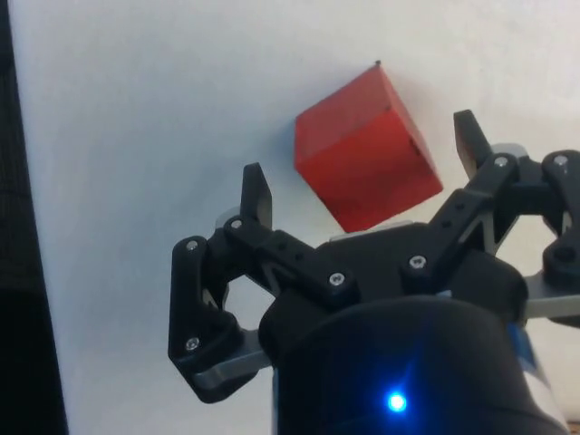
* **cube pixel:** 367,149
